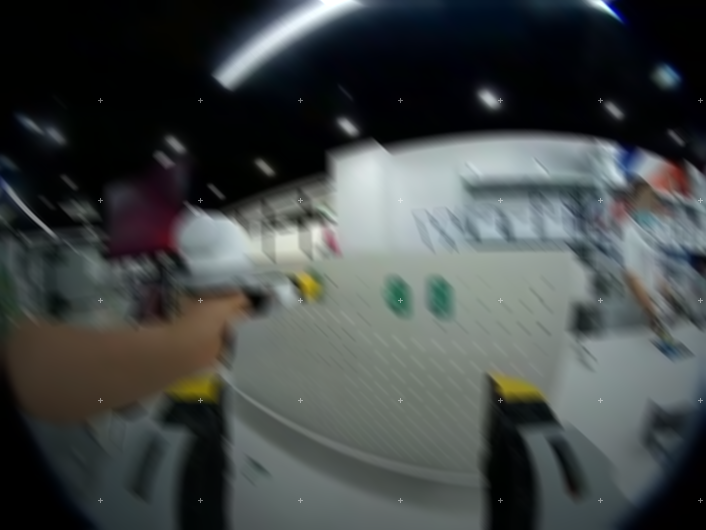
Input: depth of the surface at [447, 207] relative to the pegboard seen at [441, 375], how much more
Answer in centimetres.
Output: 220 centimetres
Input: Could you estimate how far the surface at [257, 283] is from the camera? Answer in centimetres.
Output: 23 centimetres
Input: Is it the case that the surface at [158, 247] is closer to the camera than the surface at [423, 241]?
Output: yep
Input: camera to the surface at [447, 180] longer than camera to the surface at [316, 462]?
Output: yep
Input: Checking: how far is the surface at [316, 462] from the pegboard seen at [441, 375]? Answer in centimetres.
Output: 29 centimetres
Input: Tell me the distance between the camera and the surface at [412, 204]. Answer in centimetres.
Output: 267 centimetres
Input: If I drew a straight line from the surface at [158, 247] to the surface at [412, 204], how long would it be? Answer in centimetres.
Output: 259 centimetres
